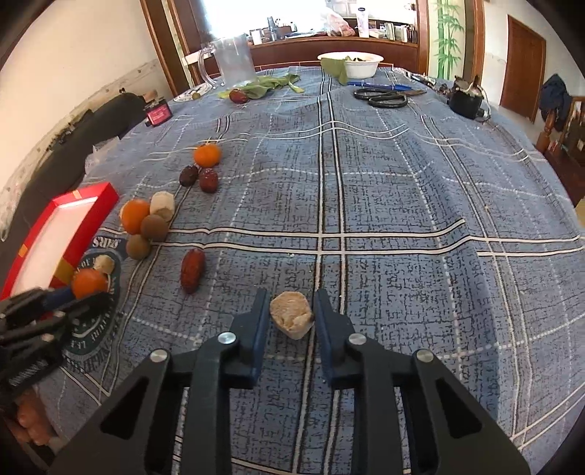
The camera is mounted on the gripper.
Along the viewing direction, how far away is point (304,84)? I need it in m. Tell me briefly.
Approximately 0.382m.

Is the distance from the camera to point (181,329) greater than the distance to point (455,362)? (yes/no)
Yes

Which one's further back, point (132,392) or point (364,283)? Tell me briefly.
Point (364,283) is further away.

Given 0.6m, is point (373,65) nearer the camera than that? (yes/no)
Yes

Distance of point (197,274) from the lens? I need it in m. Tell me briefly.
The depth is 0.142m.

